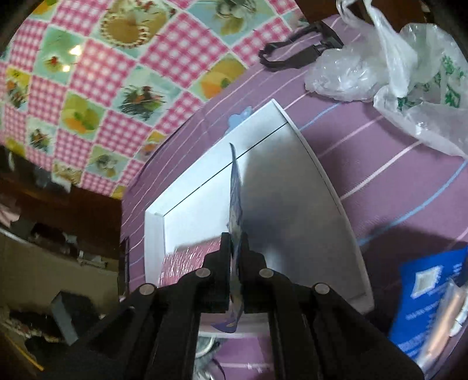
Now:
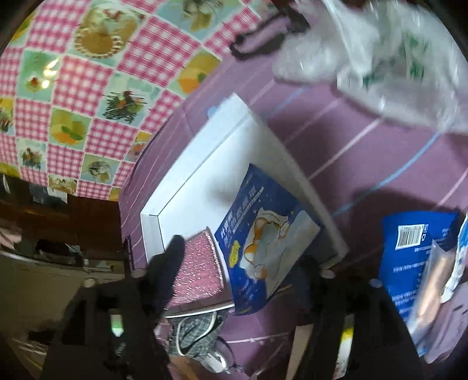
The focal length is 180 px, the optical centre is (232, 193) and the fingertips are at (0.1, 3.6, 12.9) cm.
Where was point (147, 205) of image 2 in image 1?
[153, 207]
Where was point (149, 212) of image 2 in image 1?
[155, 211]
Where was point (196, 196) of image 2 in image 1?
[208, 203]
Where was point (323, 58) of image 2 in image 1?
[361, 75]
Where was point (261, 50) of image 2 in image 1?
[291, 63]
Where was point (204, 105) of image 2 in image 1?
[226, 112]
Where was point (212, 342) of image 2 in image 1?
[204, 363]
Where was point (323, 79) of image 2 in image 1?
[356, 98]
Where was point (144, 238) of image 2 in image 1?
[146, 239]
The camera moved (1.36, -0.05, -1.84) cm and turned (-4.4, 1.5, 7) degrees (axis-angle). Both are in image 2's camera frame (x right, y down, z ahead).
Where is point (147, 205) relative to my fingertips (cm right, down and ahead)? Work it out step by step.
Match in image 1: (153, 207)
Lens distortion: small
Without the rotation = (153, 207) rotated by (4.4, -1.5, -7) degrees = (149, 203)
Disparity in x = 149 - 147 = 2 px, too small to triangulate
Depth ≈ 30.3 cm
Right of the camera ≈ -15.3 cm
Down from the camera ≈ 2.2 cm
From the fingertips = (right, down, depth) - fingertips = (-15.3, 2.2, 30.3) - (0.1, 3.6, 12.9) = (-15.4, -1.4, 17.4) cm
Would closing now pinch that exact spot? no
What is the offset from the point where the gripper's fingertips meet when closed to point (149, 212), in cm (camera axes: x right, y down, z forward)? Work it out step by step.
Match in image 1: (155, 211)
Lens distortion: small
Without the rotation = (155, 211) rotated by (4.4, -1.5, -7) degrees = (152, 207)
Disparity in y = 207 - 212 = -5 px, too small to triangulate
Depth ≈ 31.5 cm
Right of the camera ≈ -15.5 cm
Down from the camera ≈ 3.8 cm
From the fingertips = (right, down, depth) - fingertips = (-15.5, 3.8, 31.5) - (0.1, 3.6, 12.9) = (-15.6, 0.2, 18.6) cm
Would closing now pinch that exact spot? no
